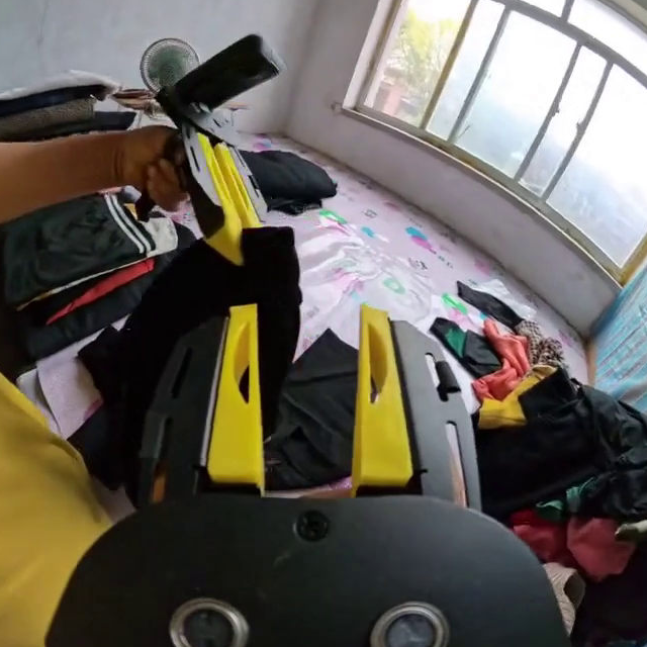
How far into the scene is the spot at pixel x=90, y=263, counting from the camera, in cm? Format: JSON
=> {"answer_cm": 48.7}
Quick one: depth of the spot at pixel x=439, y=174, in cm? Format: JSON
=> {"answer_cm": 180.2}
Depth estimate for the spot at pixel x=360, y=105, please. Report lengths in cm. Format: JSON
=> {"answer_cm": 200.8}
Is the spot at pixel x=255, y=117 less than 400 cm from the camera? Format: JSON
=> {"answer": true}
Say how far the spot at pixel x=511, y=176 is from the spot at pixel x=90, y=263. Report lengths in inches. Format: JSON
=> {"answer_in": 97.5}
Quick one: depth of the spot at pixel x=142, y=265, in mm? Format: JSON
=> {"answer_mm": 635}
